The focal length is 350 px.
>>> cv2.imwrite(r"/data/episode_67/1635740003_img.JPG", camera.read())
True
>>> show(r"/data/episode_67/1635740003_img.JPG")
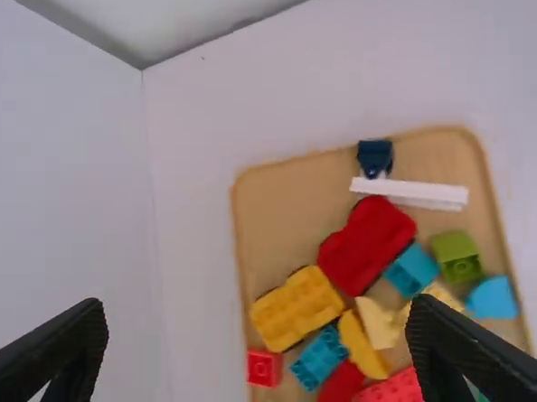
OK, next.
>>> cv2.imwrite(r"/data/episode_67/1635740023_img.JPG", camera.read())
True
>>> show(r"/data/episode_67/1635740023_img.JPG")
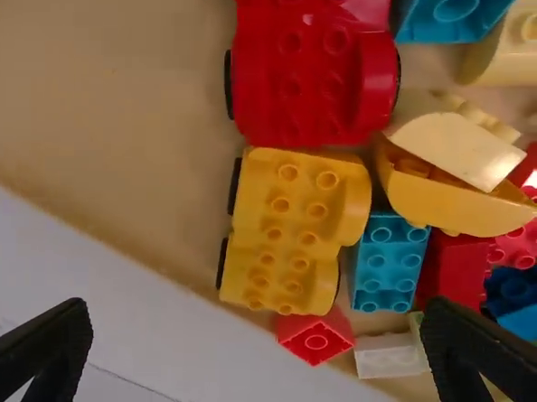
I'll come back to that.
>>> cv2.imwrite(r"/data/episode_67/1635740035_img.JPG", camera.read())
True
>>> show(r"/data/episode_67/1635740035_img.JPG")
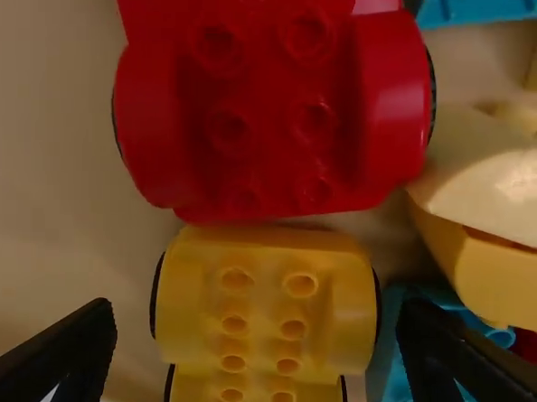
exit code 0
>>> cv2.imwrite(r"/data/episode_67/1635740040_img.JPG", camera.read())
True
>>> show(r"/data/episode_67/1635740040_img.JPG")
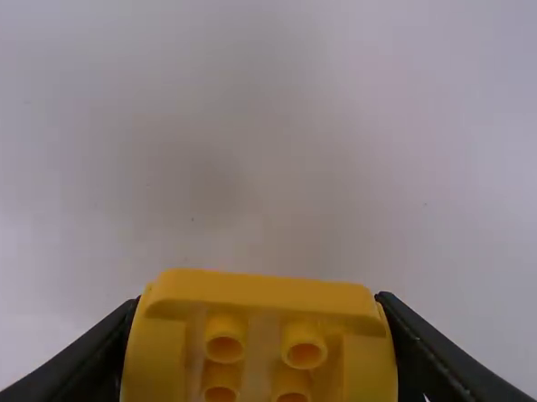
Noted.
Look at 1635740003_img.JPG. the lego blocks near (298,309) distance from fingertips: 0.281m
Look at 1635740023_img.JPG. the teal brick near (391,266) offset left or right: right: 0.066m
